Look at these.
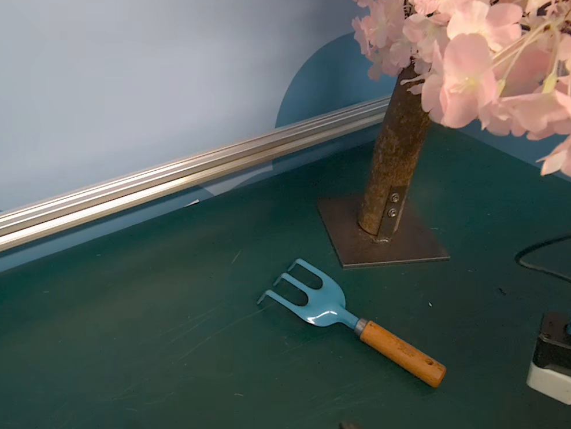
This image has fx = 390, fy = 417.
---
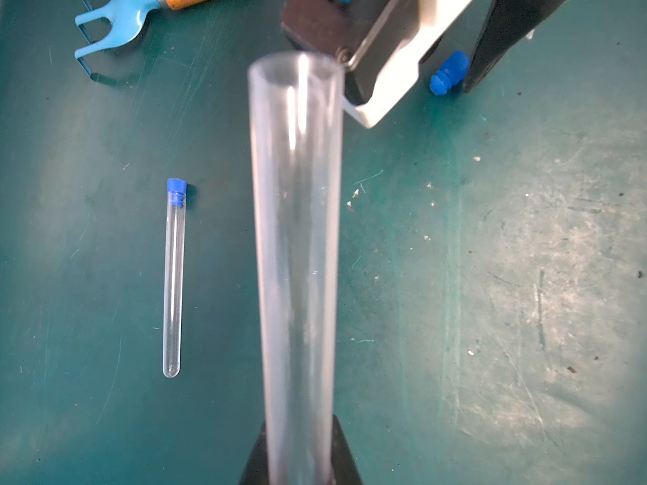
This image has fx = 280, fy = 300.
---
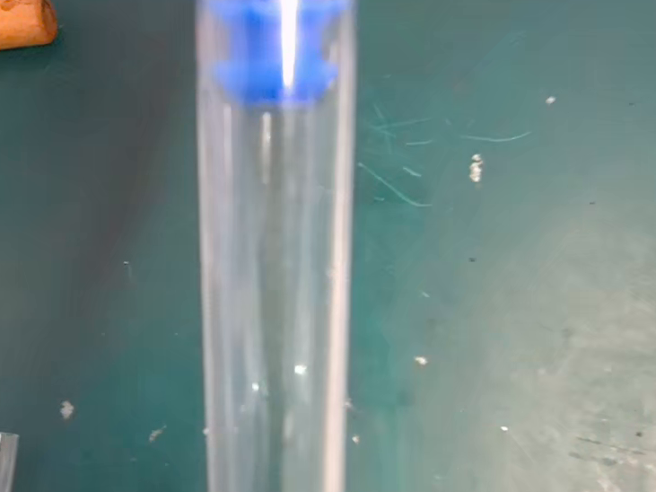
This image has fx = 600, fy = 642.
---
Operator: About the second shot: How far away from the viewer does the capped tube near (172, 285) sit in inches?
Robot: 9.4 inches
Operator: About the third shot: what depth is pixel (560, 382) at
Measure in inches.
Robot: 8.7 inches
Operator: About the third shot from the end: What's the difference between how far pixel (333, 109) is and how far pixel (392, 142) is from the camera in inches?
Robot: 7.2 inches
